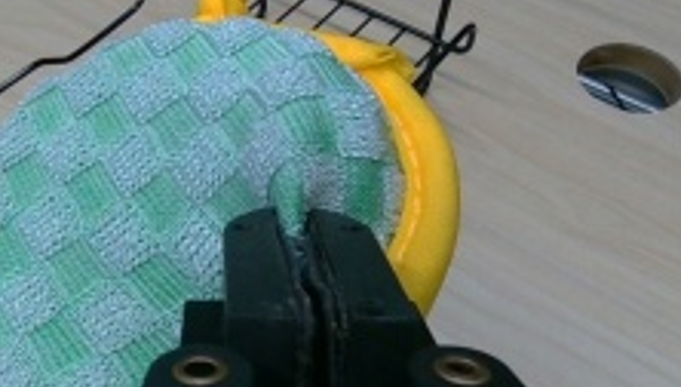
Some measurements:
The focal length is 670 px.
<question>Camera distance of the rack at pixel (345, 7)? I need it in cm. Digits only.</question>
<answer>39</answer>
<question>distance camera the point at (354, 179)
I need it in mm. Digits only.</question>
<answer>127</answer>
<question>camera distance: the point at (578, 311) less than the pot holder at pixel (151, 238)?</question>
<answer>Nope.</answer>
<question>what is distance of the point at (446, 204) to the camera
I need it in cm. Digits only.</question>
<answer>14</answer>
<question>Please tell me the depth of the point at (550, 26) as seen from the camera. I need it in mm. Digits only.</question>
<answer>387</answer>
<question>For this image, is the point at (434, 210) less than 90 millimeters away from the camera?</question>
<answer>Nope.</answer>
